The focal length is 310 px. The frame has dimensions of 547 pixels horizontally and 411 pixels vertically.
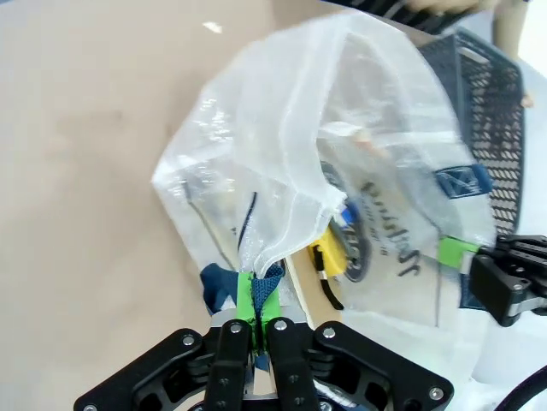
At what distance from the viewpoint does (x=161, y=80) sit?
30.7cm

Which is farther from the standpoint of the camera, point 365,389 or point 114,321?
point 114,321

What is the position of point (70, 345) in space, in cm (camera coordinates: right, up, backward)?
(-26.7, -15.9, -30.7)

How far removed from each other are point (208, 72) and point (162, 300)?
0.277 metres

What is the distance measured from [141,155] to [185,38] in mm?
148

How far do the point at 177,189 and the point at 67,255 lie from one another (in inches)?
6.04

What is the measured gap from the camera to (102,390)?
2.88 inches

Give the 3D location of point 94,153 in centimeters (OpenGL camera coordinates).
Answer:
(-20.5, 7.3, -29.3)

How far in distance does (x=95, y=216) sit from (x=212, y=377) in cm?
29.5

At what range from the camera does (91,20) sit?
25.9cm

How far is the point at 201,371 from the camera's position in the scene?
3.89 inches

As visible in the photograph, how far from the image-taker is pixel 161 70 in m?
0.305

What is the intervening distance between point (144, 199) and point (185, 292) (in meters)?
0.122

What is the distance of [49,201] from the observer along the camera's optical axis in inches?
11.00

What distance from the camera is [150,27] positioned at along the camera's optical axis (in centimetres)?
28.9

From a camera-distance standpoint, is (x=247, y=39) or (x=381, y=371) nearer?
(x=381, y=371)

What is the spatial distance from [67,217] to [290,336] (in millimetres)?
310

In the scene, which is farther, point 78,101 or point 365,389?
point 78,101

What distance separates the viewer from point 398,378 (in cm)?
8.1

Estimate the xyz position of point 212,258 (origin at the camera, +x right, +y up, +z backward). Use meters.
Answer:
(-0.081, -0.045, -0.362)

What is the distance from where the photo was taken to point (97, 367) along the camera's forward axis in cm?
32.4
